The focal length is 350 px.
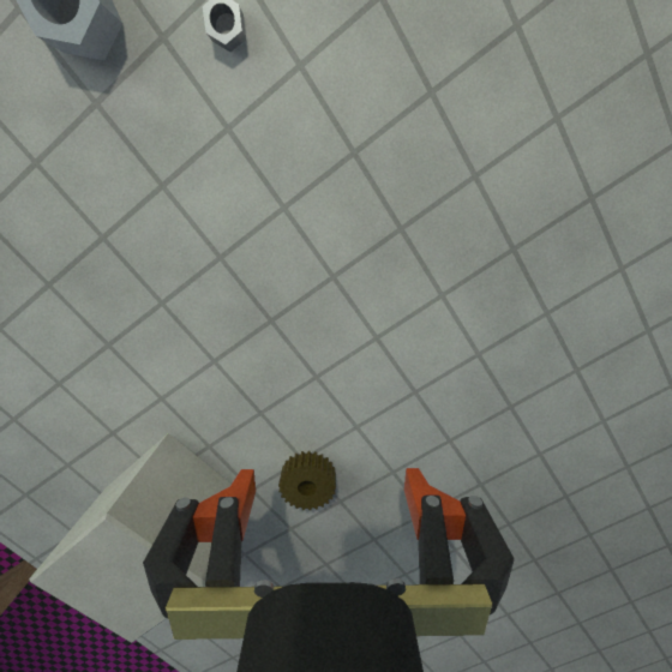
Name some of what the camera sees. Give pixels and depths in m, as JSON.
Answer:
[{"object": "gear", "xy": [307, 471], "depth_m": 0.181}, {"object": "nut", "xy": [211, 18], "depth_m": 0.123}, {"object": "cube", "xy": [125, 538], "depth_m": 0.138}]

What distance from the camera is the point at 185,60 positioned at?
0.13 metres

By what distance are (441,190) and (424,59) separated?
0.155 feet

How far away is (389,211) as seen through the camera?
0.490 ft

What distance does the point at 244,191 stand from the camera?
0.481 feet

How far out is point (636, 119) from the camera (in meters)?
0.14

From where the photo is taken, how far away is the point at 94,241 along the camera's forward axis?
153mm

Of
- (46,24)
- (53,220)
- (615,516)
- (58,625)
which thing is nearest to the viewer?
(46,24)

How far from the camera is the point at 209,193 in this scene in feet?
0.48

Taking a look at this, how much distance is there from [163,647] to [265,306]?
0.27 m

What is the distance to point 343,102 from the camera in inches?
5.35

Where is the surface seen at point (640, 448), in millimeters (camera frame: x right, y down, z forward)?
(167, 62, 190)

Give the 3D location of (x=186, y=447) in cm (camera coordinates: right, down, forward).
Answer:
(-8.2, 6.1, 18.9)

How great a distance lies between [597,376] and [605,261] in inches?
2.31

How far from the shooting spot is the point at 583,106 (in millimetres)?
136

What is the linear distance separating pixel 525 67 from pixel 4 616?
183.8 centimetres

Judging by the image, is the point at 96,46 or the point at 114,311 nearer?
the point at 96,46

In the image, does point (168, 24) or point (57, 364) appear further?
point (57, 364)
